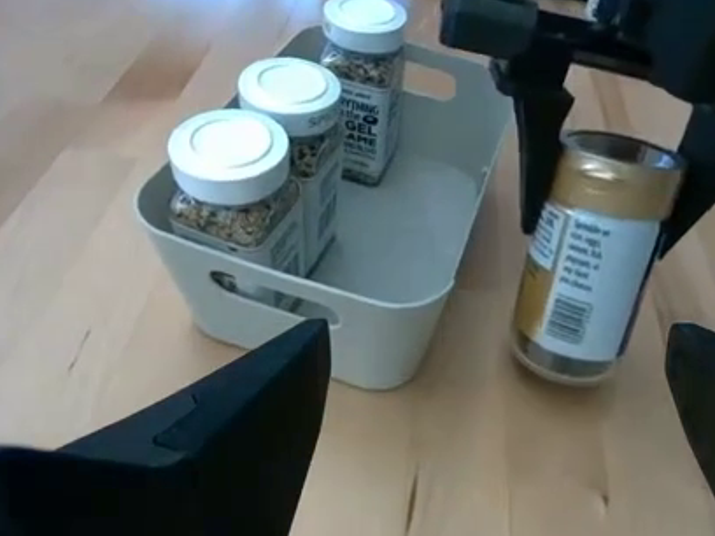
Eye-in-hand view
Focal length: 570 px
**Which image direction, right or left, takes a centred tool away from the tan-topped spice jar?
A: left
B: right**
A

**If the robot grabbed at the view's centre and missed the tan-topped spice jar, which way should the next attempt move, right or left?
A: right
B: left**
A

